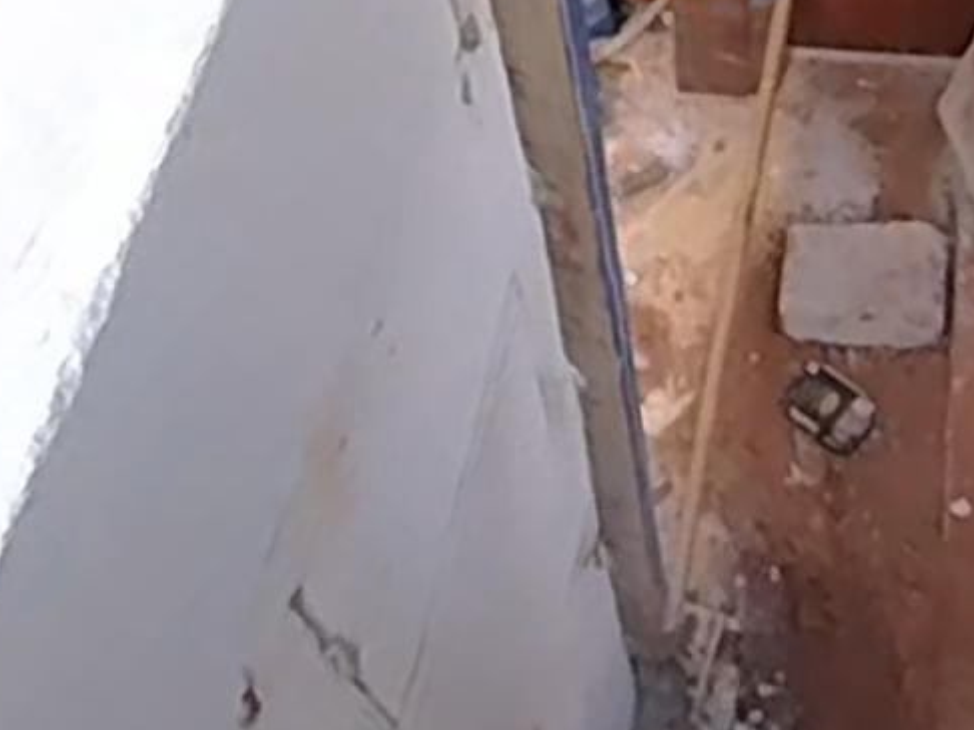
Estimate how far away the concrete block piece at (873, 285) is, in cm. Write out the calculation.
Edges: (778, 285), (948, 285)
True span: about 21.4 cm
Apparent span = 948 - 778 = 170 px
Focal length: about 1530 px
Depth = focal length * true span / apparent span = 1530 * 21.4 / 170 = 192.6 cm
